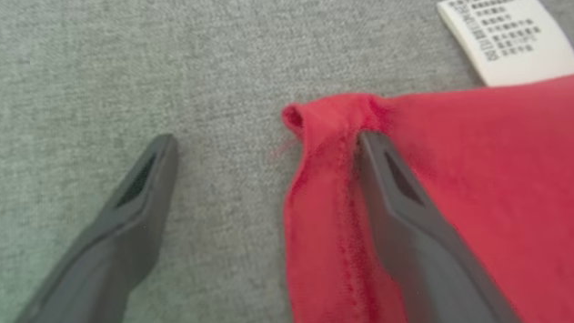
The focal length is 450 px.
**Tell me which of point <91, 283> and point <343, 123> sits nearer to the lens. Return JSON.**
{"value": "point <91, 283>"}

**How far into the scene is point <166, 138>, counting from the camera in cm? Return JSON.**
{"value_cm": 9.2}

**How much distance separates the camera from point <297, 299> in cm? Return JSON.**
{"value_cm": 8.9}

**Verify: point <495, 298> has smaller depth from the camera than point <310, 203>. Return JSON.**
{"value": true}

